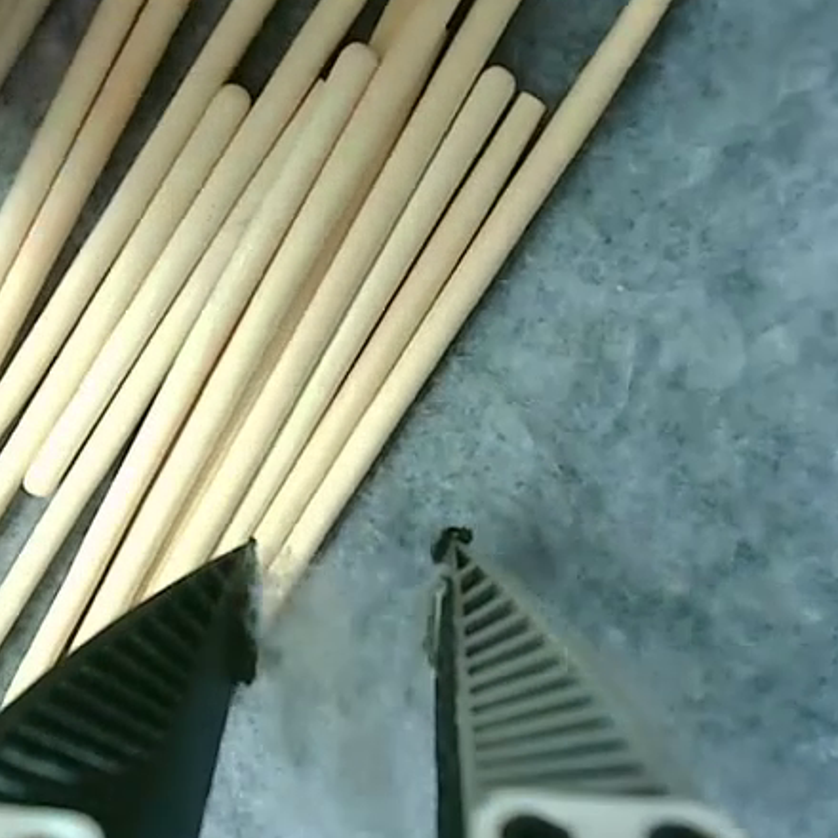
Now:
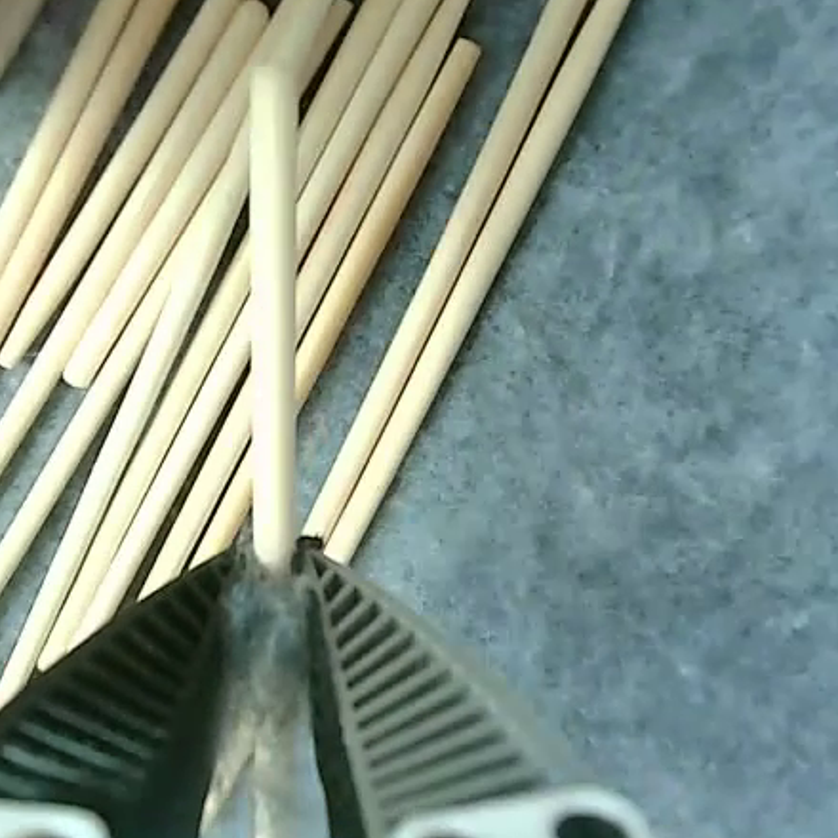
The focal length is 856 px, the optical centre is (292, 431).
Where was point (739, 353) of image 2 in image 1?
[769, 461]
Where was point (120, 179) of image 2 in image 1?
[86, 276]
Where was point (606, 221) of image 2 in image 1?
[622, 322]
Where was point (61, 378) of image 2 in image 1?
[21, 485]
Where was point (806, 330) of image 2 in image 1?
out of view
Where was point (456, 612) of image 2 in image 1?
hidden
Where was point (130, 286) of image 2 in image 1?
[99, 388]
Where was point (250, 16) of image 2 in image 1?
[230, 103]
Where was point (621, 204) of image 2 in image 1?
[638, 303]
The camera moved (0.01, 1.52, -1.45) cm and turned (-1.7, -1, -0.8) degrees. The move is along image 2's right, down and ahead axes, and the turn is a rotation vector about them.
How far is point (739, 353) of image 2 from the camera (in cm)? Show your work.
Match in image 1: (769, 461)
Lens distortion: small
Corrected for the turn = (769, 461) rotated by (1.7, 1, 0.8) degrees = (788, 443)
Disparity in y = 443 − 353 = 90 px
Pixels from centre = 443 − 431 = 12 px
Depth = (focal length × move down − pixels from centre × move ahead) / disparity = (856 × 1.52 − 12 × (-1.45)) / 90 = (1301.12 − (-17.4)) / 90 = 1318.52 / 90 = 14.7 cm
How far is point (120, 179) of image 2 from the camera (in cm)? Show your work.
Match in image 1: (86, 276)
Lens distortion: small
Corrected for the turn = (86, 276) rotated by (1.7, 1, 0.8) degrees = (103, 248)
Disparity in y = 248 − 179 = 69 px
Pixels from centre = 248 − 431 = -183 px
Depth = (focal length × move down − pixels from centre × move ahead) / disparity = (856 × 1.52 − (-183) × (-1.45)) / 69 = (1301.12 − 265.35) / 69 = 1035.77 / 69 = 15.0 cm
